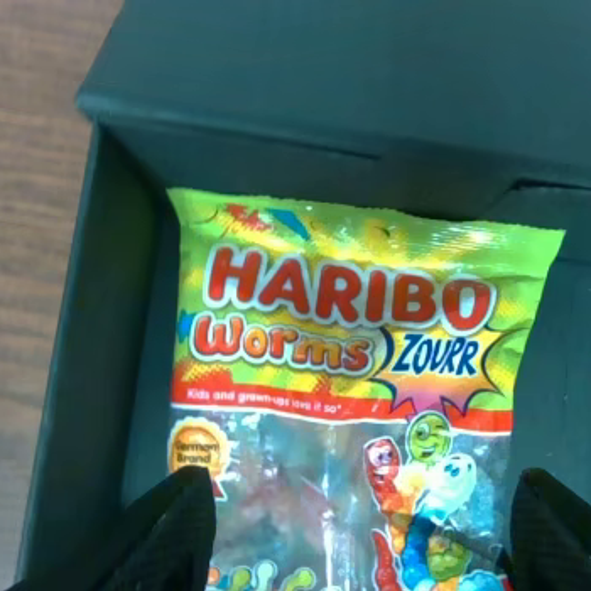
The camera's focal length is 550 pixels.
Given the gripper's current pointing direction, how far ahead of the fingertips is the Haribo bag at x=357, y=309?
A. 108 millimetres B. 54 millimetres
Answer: A.
